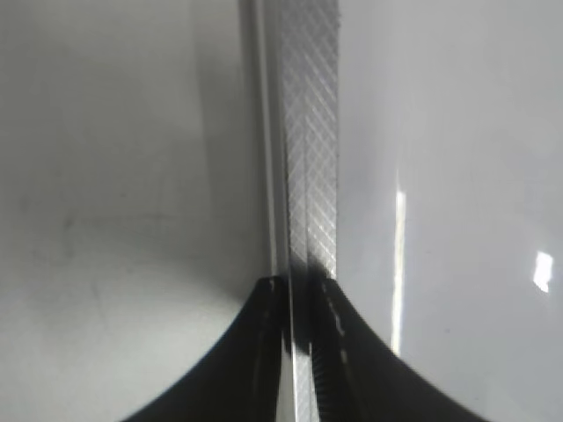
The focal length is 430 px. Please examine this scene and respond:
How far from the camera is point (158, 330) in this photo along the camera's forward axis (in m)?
0.12

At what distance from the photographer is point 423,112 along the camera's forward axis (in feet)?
0.41

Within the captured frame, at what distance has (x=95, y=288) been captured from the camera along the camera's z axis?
0.368ft

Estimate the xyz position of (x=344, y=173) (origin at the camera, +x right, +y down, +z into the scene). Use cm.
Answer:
(1.7, -0.7, 12.0)

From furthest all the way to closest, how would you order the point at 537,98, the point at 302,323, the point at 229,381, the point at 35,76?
1. the point at 537,98
2. the point at 302,323
3. the point at 35,76
4. the point at 229,381

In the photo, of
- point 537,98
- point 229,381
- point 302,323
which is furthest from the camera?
point 537,98

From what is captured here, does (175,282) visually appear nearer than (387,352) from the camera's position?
No

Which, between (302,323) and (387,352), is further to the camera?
(302,323)

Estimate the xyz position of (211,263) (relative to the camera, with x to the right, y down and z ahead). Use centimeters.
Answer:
(-1.9, 1.8, 11.7)

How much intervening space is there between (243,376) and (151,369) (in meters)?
0.07

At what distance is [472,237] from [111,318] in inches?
4.52

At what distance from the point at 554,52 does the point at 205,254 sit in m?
0.12

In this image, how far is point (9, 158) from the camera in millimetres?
97

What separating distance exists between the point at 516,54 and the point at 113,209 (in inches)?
4.83

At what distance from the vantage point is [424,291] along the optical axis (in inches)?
5.73

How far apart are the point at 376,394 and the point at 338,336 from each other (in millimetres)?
20

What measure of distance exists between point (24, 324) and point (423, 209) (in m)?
0.12

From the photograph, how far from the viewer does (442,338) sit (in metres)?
0.16

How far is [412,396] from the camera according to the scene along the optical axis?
2.64 inches

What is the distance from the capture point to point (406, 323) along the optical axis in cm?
14.8

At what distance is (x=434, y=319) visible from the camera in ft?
0.50

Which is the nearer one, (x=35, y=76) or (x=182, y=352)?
(x=35, y=76)

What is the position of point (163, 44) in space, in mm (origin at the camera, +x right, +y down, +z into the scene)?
(-27, -35, 100)
